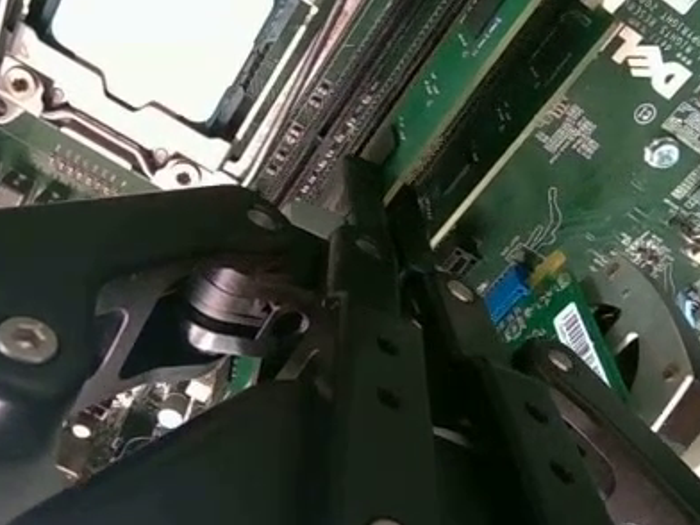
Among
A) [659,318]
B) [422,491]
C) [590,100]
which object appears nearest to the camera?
[422,491]

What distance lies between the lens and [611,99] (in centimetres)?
17.2

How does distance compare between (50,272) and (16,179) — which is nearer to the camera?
(50,272)

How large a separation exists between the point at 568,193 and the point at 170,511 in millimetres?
146

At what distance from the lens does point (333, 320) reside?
10.2 cm

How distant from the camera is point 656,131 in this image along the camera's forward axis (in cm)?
17.6

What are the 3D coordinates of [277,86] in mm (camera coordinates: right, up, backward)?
(-18, 43, -170)

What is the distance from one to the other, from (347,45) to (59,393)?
118 millimetres

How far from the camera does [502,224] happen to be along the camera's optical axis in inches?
7.54

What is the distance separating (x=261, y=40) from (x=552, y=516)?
0.123 m

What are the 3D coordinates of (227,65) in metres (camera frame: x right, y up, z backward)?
(-0.029, 0.047, -0.165)

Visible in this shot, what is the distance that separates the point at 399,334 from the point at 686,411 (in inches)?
2.64

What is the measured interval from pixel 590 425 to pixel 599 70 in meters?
0.092

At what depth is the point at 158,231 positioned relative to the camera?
0.101 metres

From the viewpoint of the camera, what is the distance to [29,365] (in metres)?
0.071

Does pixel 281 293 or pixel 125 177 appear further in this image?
pixel 125 177

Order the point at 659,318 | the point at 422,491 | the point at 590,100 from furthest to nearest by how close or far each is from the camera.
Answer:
the point at 590,100
the point at 659,318
the point at 422,491

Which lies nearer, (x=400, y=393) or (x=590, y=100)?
(x=400, y=393)

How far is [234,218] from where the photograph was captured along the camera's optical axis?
11.5cm

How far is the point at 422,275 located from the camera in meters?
0.133

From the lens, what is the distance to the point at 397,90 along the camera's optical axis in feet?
0.561

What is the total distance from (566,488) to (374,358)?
27 millimetres

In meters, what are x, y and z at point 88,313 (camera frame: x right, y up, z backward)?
(-0.030, -0.006, -0.081)
